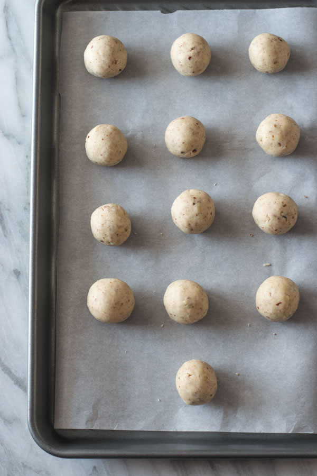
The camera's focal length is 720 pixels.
**Question:** distance camera the spot at pixel (213, 283)
Tell me briefly.
**Answer:** 51.7 centimeters, roughly.

**Question:** I need to know if the round dough ball at (277, 298) is closer than 82 centimeters to the camera.
**Answer:** Yes.

**Question:** is the camera less than 30 centimeters away from the spot at pixel (263, 201)
**Answer:** No.

**Question:** Is it more than 20 centimeters from the camera to the dough ball with visible nuts at (110, 300)?
**Answer:** Yes.

